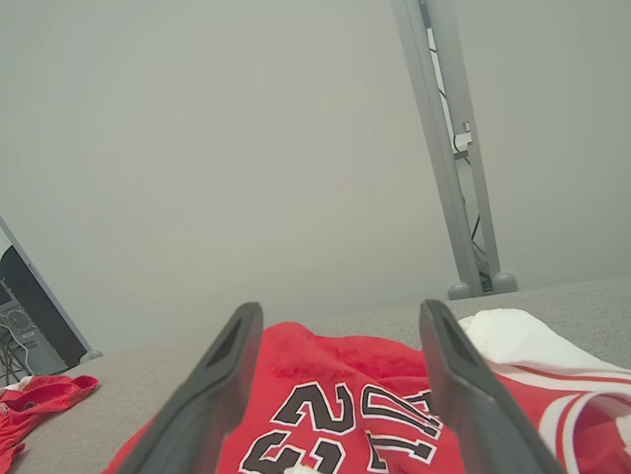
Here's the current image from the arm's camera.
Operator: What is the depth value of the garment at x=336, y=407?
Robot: 0.282 m
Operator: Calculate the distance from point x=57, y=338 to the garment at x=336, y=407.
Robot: 1.476 m
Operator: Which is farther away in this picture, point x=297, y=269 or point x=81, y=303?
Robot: point x=81, y=303
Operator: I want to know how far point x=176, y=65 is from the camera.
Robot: 0.660 m
